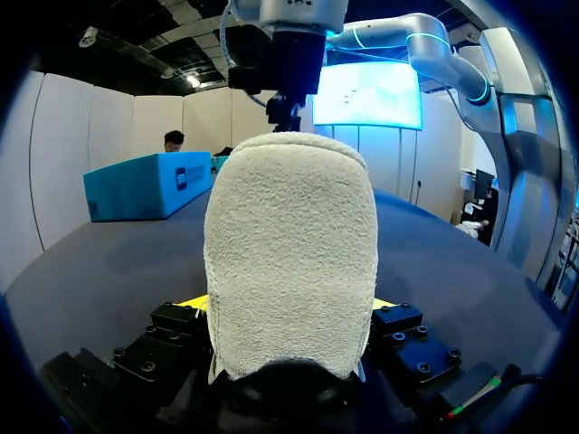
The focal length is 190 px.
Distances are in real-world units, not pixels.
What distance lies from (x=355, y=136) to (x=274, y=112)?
2.134 m

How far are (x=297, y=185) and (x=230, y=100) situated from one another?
2650 millimetres

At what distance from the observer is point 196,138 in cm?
225.9

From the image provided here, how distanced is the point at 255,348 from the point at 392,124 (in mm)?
1754

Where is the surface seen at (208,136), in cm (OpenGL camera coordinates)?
(-106.6, 115.2, -223.7)

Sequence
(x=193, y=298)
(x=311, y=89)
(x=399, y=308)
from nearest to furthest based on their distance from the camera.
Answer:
(x=399, y=308) → (x=193, y=298) → (x=311, y=89)

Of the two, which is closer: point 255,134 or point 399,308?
point 399,308

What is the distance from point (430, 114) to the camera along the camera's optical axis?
1.699m

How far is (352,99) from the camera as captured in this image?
4.638 feet

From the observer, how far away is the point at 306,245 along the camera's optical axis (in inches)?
2.08

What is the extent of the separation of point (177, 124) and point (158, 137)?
0.371 metres

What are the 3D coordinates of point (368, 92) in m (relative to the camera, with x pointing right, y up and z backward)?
(0.713, 1.139, -1.297)

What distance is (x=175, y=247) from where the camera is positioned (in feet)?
0.787

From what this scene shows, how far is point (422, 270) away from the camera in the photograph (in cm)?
18.6

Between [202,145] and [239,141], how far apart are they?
1.849 ft

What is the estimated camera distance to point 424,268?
19.1cm

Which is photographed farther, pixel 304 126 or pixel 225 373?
pixel 304 126

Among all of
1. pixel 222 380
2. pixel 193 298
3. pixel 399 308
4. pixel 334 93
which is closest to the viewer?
pixel 222 380

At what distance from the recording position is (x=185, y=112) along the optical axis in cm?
215.5

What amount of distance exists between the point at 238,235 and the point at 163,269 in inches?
7.72

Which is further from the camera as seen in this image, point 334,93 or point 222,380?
point 334,93

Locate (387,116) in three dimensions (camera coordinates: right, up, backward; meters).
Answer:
(0.850, 0.899, -1.289)

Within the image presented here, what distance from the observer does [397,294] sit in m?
0.155
